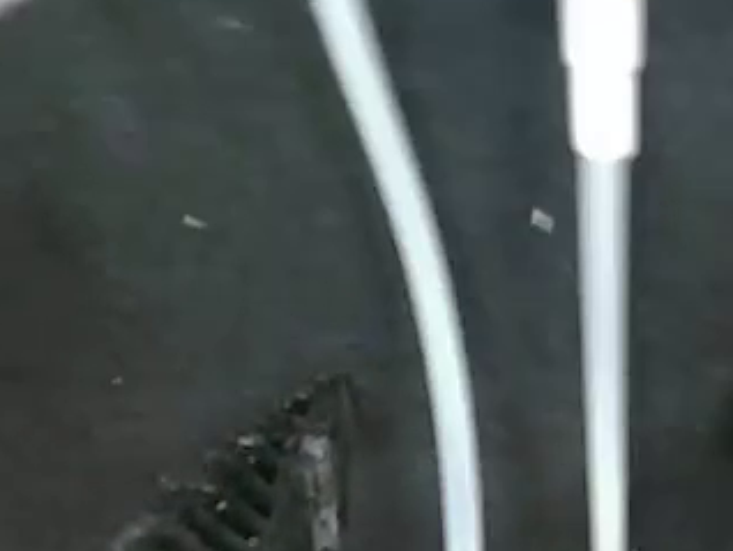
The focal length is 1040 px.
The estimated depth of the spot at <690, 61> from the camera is 10 centimeters.
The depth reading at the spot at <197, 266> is 12 centimeters.
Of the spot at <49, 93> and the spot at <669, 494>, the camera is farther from the spot at <669, 494>.
